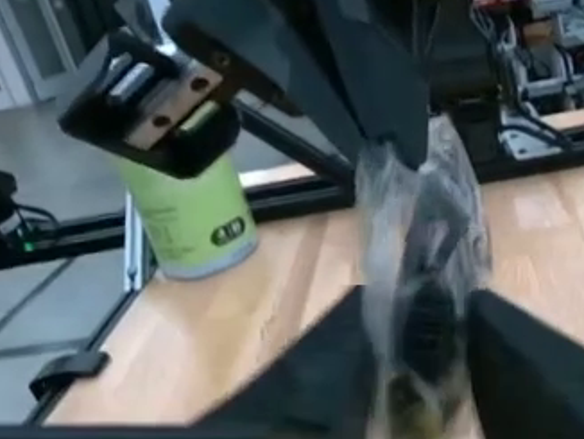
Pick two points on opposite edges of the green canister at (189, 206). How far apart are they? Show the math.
Real size ~ 10.0 cm
Edges: (143, 226), (241, 186)
Size in pixels = sqrt((241 - 143)**2 + (226 - 186)**2) = 106 px
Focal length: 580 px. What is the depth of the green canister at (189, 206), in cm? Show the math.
Depth = focal length * real size / size in pixels = 580 * 10.0 / 106 = 54.7 cm
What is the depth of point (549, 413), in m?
0.068
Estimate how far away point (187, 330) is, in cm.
48.8
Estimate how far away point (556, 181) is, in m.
0.590
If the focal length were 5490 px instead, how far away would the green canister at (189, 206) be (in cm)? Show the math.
Depth = focal length * real size / size in pixels = 5490 * 10.0 / 106 = 517.9 cm
